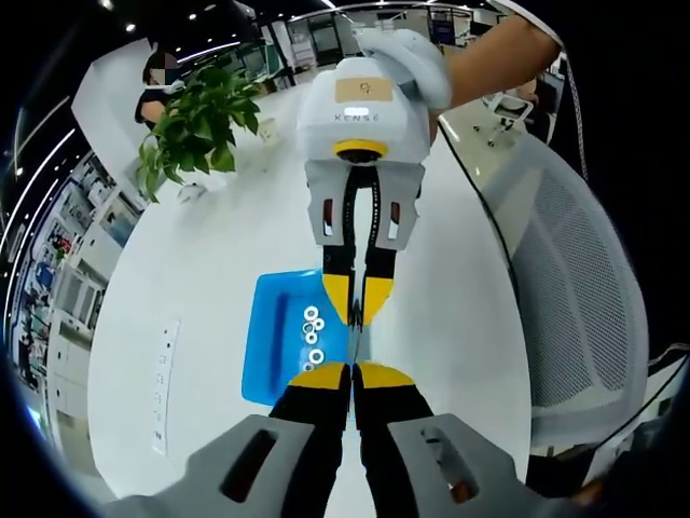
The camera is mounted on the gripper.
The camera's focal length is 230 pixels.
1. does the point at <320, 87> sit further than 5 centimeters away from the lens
yep
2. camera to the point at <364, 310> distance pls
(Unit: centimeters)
approx. 17.4 centimeters
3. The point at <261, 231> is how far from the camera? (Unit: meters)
approx. 0.420 meters
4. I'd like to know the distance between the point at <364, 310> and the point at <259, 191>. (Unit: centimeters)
approx. 44.9 centimeters
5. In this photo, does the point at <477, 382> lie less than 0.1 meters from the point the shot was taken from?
nope
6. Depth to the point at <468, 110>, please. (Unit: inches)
approx. 82.2 inches
